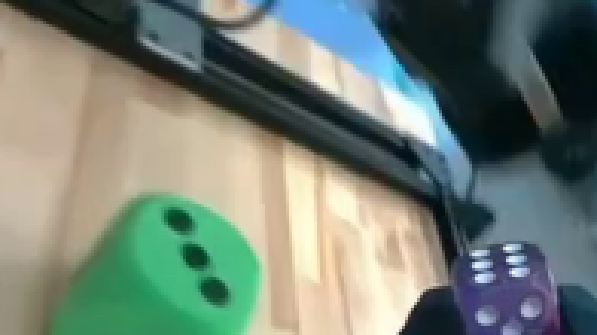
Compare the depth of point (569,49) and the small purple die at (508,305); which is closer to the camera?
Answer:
The small purple die at (508,305).
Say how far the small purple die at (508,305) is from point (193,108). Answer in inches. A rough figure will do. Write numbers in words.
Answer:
Twenty-one inches.
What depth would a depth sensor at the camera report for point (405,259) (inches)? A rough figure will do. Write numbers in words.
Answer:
Twenty-six inches.
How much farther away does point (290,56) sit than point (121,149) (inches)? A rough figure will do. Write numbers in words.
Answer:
Nine inches.
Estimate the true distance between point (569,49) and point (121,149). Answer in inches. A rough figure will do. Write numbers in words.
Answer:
Fifteen inches.
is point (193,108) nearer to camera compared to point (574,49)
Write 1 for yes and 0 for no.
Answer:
0
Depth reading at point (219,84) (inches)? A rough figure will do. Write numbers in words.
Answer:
Twenty-four inches.
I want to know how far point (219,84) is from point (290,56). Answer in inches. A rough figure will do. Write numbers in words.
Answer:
Six inches.
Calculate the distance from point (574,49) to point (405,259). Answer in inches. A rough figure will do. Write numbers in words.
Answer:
Eighteen inches.
